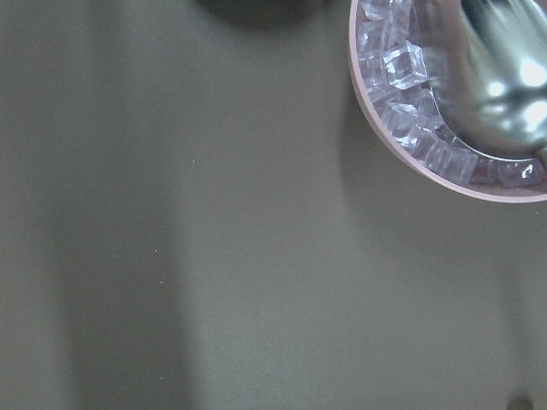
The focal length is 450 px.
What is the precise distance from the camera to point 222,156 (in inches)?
14.10

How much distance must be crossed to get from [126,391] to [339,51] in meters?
0.32

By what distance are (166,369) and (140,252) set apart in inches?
3.74

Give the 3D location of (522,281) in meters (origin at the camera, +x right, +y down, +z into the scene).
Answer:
(0.203, 0.062, 0.374)

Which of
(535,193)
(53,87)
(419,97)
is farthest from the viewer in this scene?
(53,87)

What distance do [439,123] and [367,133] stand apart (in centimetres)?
7.1

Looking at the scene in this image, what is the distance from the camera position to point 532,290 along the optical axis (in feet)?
1.23

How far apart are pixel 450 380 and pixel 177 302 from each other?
0.23m

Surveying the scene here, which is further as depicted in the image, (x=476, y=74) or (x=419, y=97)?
(x=419, y=97)

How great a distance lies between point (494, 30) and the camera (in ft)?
0.91

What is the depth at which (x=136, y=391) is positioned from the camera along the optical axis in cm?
36.1

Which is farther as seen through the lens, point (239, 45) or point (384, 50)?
point (239, 45)

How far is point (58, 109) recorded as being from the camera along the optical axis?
1.151ft

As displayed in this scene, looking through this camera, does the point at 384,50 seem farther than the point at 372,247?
No

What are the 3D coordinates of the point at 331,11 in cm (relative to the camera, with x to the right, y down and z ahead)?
(4.6, -15.4, 35.9)

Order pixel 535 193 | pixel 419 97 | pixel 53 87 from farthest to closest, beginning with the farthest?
pixel 53 87
pixel 419 97
pixel 535 193

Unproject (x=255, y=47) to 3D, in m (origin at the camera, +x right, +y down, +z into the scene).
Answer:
(-0.014, -0.125, 0.357)

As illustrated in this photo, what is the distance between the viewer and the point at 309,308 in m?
0.36

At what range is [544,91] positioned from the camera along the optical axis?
0.26 m

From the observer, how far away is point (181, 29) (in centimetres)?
35.3

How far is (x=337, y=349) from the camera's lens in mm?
368

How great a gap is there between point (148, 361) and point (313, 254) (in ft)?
0.51

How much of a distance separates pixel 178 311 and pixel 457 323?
225mm
